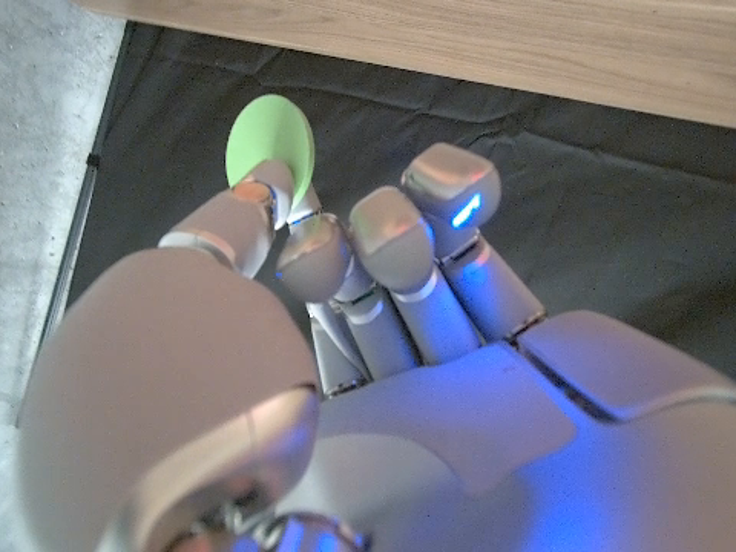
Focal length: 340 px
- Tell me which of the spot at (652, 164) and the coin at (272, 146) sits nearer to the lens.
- The coin at (272, 146)
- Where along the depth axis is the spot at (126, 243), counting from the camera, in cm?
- ~67.8 centimetres
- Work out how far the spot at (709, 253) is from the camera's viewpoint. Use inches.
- ~17.8 inches
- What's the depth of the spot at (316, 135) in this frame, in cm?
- ~57.0 centimetres
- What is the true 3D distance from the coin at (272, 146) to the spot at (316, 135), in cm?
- ~47.6 centimetres
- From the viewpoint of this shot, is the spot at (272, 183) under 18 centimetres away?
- Yes
